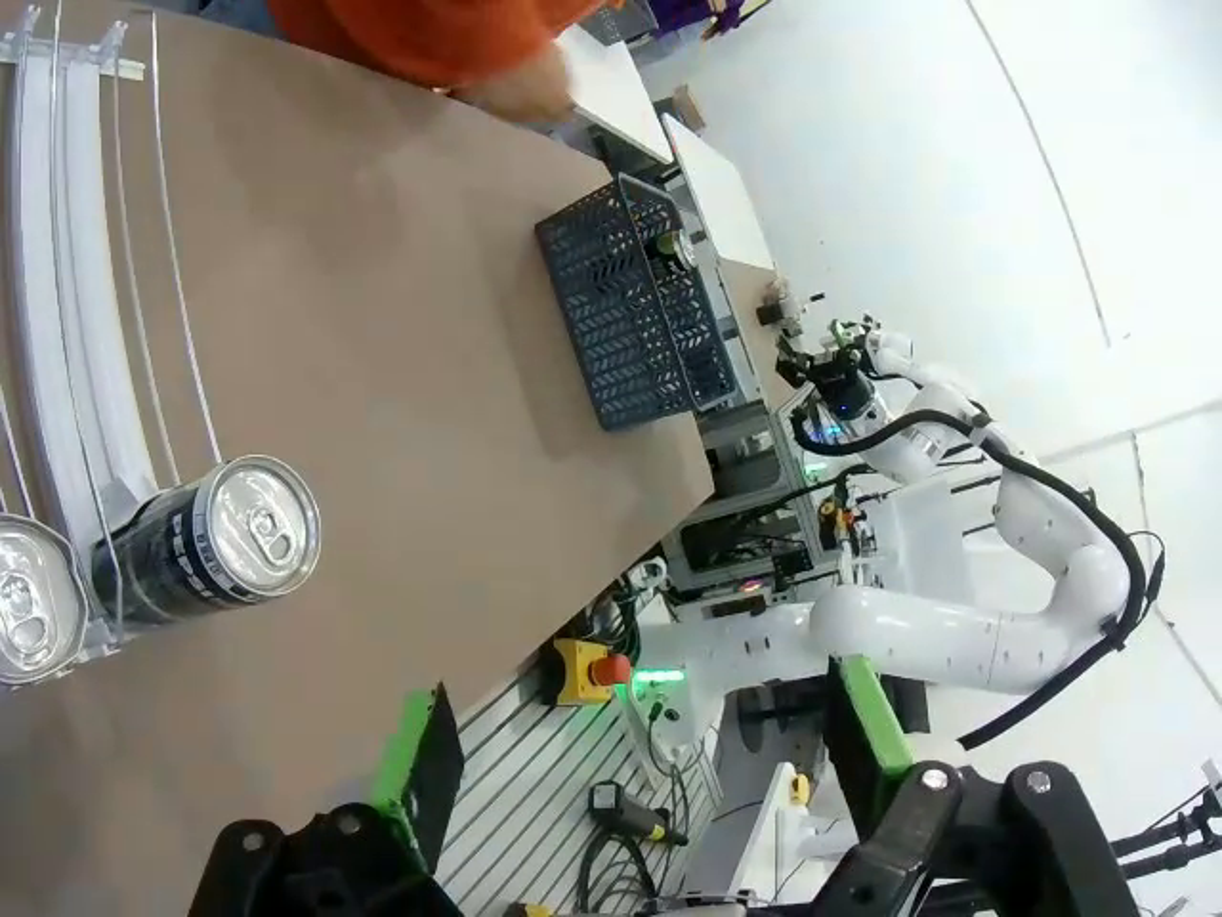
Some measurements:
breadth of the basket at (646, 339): 17.9cm
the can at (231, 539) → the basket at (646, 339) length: 62.5cm
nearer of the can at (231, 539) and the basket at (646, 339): the can
